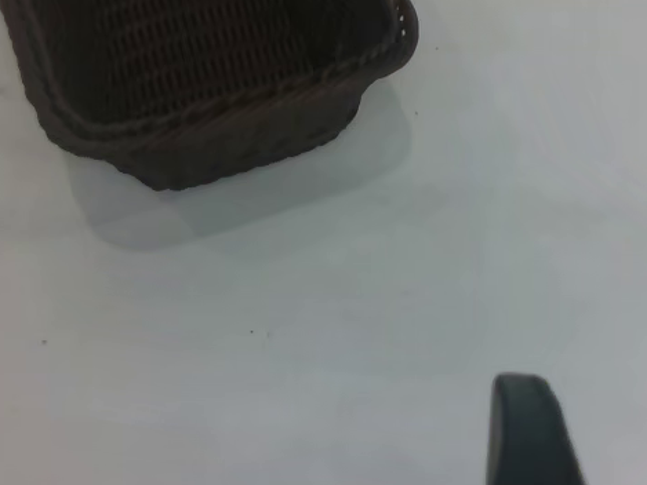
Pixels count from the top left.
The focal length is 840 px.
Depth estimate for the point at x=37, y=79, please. 0.395 metres.
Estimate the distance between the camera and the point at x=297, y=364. 0.447 metres.
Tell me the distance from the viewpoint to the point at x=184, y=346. 0.449 metres.
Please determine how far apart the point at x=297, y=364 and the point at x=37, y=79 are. 0.191 metres.
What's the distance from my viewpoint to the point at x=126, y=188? 0.495 metres.
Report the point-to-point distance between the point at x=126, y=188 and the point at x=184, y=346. 0.107 metres.
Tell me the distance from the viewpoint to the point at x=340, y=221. 0.490 metres.
